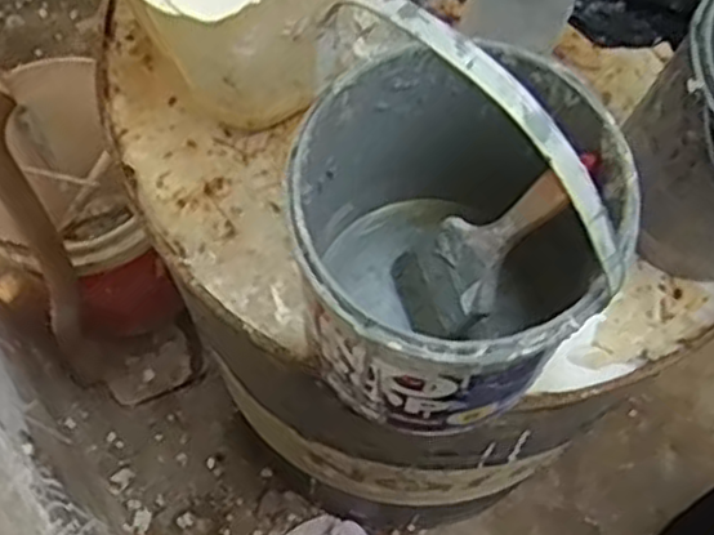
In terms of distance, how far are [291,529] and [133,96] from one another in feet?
3.085

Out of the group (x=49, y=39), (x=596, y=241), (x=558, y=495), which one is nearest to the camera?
(x=596, y=241)

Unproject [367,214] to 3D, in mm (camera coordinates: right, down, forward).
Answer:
(9, -37, 659)

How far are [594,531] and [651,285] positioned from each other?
94.6 centimetres

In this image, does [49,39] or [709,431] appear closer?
[709,431]

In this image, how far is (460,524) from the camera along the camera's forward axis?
1.481 metres

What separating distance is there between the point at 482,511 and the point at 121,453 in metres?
0.620

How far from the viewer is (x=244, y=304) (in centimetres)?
66.1

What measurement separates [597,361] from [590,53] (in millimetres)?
252

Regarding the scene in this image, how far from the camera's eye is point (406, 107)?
549 mm

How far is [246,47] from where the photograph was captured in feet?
1.952

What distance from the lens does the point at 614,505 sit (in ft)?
4.925

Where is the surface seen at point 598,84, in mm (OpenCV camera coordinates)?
(193, -144, 730)

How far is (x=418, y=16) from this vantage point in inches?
15.12

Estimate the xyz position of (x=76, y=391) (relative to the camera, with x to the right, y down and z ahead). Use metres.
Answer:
(-0.481, 0.215, 1.546)

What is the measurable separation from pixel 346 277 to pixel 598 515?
1.028 m

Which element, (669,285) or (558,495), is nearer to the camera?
(669,285)

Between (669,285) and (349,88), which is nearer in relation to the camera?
(349,88)

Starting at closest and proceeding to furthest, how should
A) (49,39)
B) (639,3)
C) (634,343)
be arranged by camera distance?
1. (634,343)
2. (639,3)
3. (49,39)

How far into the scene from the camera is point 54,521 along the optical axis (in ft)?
3.532

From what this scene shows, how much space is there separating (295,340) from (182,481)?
3.105ft

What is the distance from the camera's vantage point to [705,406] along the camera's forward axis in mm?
1569

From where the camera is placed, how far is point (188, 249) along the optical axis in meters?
0.675
